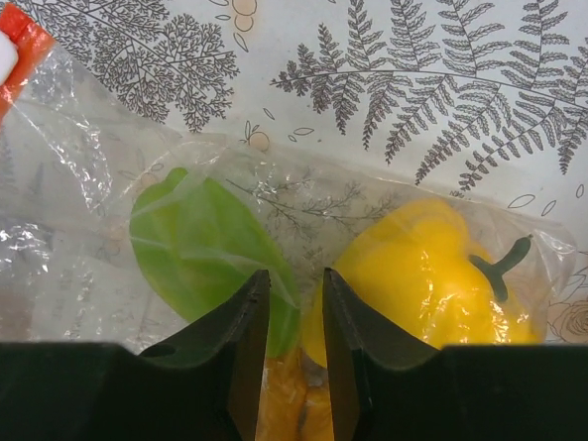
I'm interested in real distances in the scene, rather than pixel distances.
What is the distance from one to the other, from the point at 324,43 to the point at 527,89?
9.1 centimetres

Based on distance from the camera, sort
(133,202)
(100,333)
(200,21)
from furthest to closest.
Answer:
(100,333)
(133,202)
(200,21)

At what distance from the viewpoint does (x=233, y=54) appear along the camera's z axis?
0.18 meters

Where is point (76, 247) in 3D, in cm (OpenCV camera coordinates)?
(-12.2, 1.5, 21.8)

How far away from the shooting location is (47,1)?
17.8cm

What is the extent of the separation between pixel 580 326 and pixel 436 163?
11.9 centimetres

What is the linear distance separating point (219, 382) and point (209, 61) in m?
0.16

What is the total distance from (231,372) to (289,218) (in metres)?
0.13

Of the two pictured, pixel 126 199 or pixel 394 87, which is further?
pixel 126 199

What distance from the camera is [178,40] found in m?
0.18

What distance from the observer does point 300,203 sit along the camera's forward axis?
0.20 m

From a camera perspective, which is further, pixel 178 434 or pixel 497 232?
pixel 497 232

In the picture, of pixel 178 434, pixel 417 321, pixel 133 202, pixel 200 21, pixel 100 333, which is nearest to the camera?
pixel 178 434

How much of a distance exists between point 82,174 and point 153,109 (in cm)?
5.3

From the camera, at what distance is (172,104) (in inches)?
7.33

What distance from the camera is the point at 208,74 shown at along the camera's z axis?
180 millimetres

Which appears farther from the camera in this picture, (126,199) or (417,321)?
(126,199)

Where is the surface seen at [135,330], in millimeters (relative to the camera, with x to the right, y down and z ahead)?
(-93, 64, 227)

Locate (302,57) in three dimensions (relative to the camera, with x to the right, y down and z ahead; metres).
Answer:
(0.004, -0.072, 0.174)

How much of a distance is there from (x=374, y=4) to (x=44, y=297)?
0.24 m

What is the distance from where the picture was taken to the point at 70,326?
233mm

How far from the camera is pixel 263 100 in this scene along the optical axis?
0.18m

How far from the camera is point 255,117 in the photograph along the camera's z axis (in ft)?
0.60
